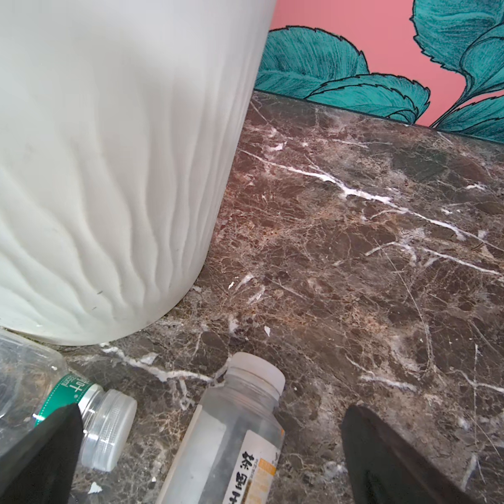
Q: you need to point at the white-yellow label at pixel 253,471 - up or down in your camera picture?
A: Needs to go down.
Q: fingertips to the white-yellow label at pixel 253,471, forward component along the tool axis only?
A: Around 2.7 centimeters forward.
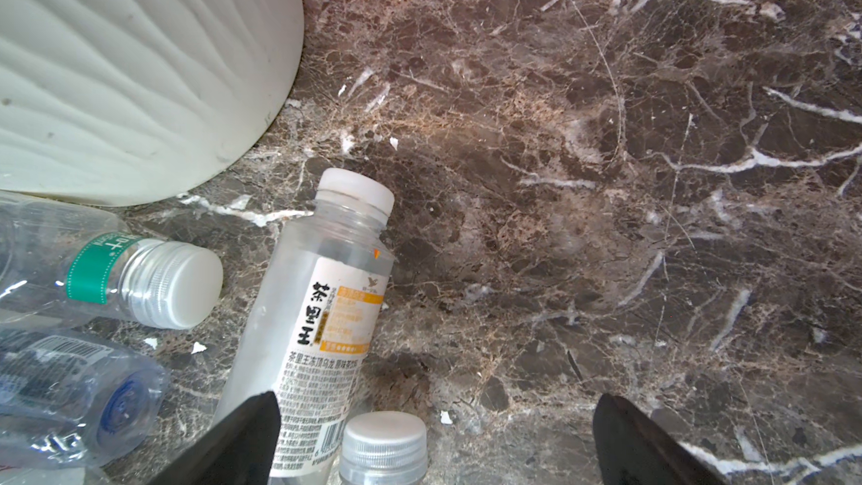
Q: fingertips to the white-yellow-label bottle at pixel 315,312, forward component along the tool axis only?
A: Around 4.9 centimeters forward.
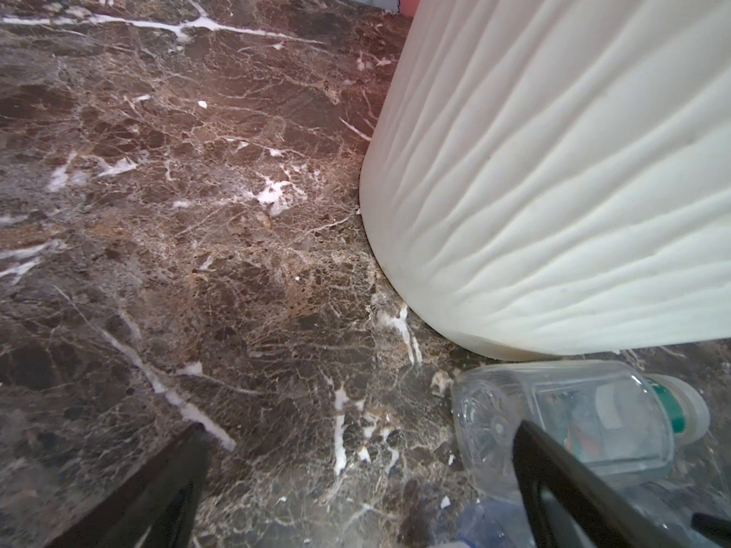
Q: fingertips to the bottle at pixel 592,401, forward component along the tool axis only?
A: Around 5.0 centimeters forward.
